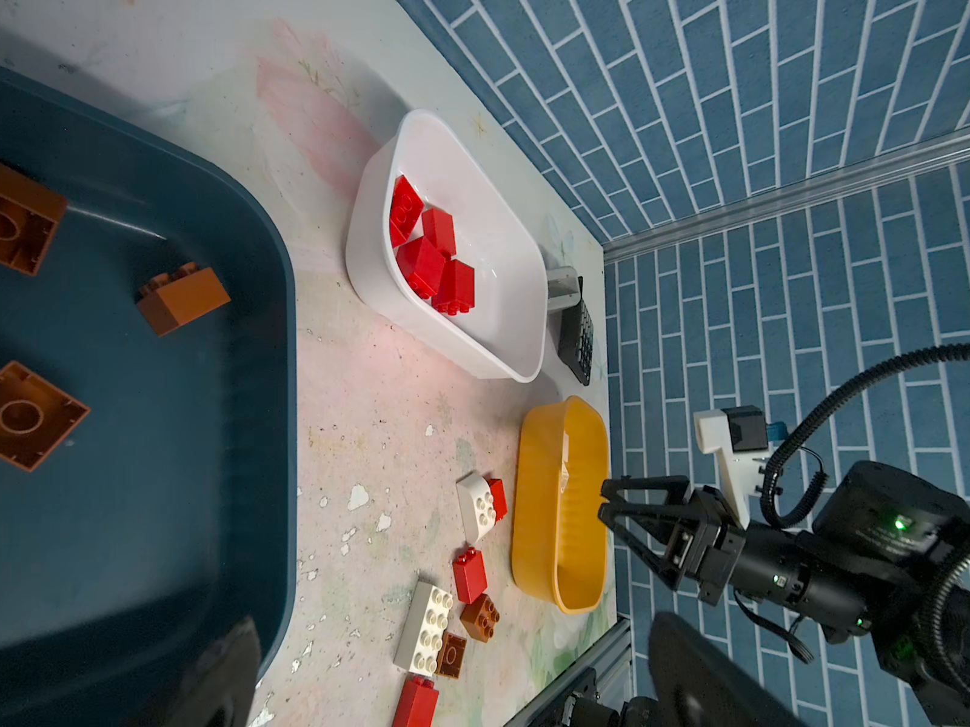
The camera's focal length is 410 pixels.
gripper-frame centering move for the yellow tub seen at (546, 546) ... right: 111 mm, then down: 260 mm
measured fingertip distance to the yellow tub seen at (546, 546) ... 396 mm
